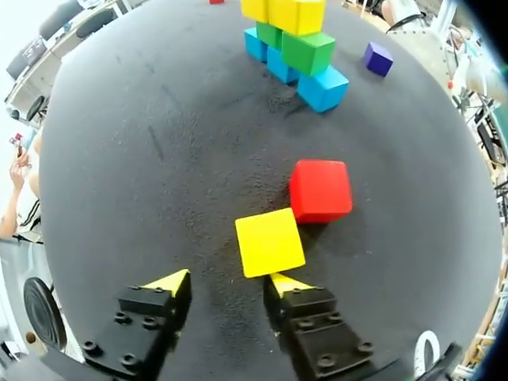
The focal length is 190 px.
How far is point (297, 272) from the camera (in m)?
0.115
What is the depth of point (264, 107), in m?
0.149
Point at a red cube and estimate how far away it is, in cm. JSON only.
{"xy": [320, 191], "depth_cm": 9.7}
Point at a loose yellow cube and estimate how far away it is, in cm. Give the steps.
Pixel: (270, 242)
Endpoints: (238, 250), (299, 236)
Span in the image = √((299 - 238)² + (250 - 236)²) = 63 px
Actual span ≈ 3.2 cm
Distance = focal length · actual span / span in the image = 190 · 3.2 / 63 = 9.7 cm
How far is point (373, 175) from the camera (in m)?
0.122
